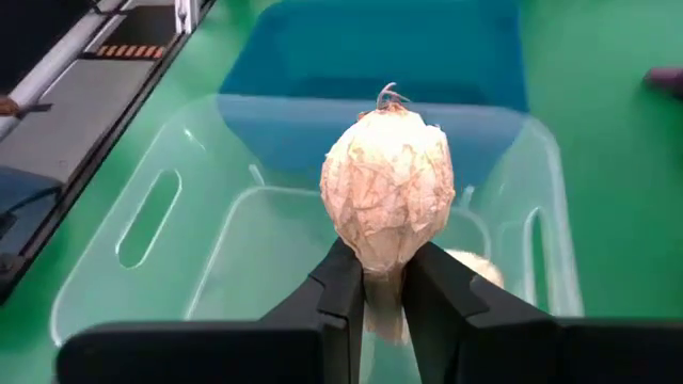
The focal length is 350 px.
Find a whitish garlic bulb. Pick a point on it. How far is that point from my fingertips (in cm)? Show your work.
Where the fingertips would meet: at (373, 251), depth ~ 10.9 cm
Whitish garlic bulb: at (387, 191), depth ~ 8.1 cm
Ahead = object depth - fingertip depth = 8.1 - 10.9 = -2.8 cm
Right of the fingertips ~ 0.1 cm
Down from the fingertips ~ -1.9 cm
Total distance = sqrt(ahead**2 + right**2 + down**2) = sqrt((-2.8)**2 + 0.1**2 + (-1.9)**2) = 3.4 cm
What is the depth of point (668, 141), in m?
0.247
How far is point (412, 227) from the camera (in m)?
0.082
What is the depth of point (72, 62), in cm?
201.2
